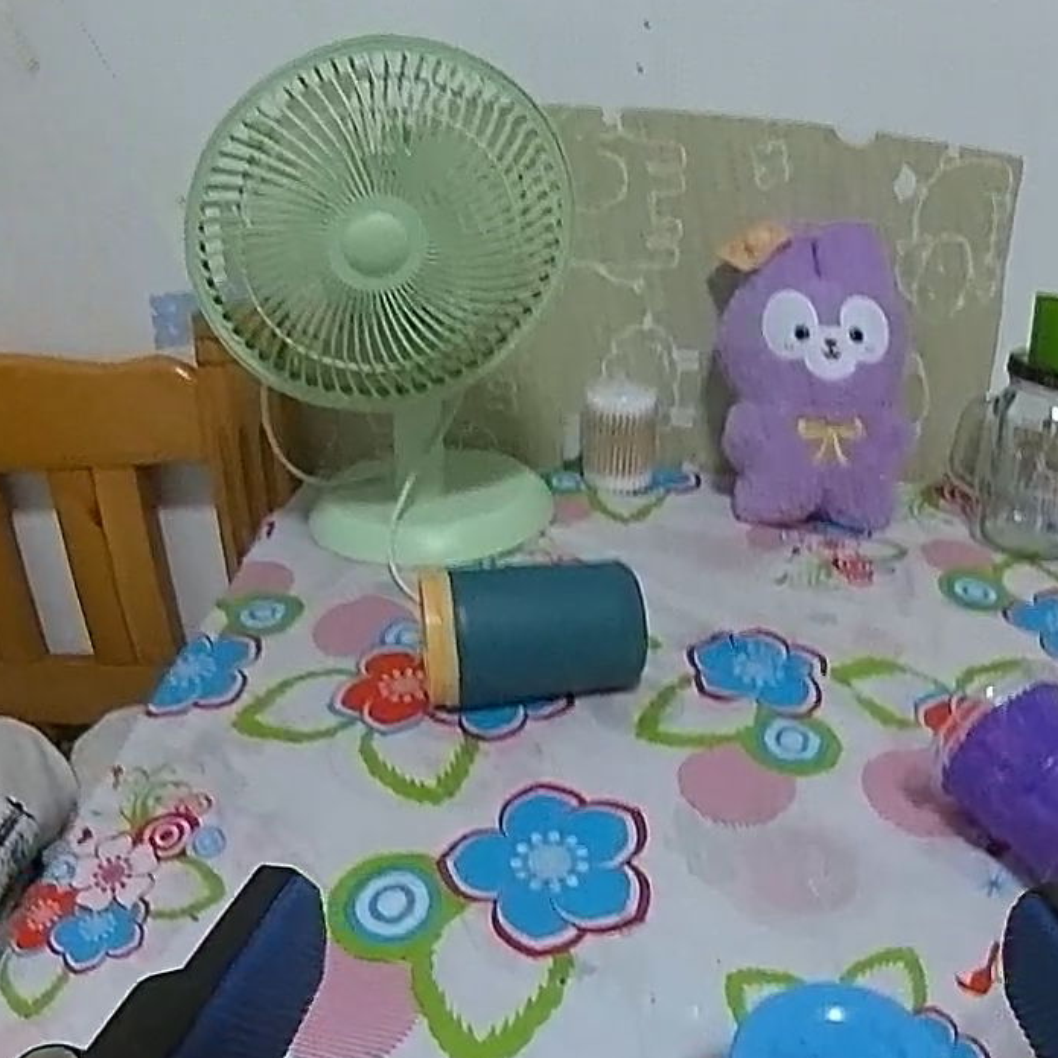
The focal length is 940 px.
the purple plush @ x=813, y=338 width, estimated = 12.5 cm.
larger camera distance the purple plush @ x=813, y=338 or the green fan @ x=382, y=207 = The purple plush.
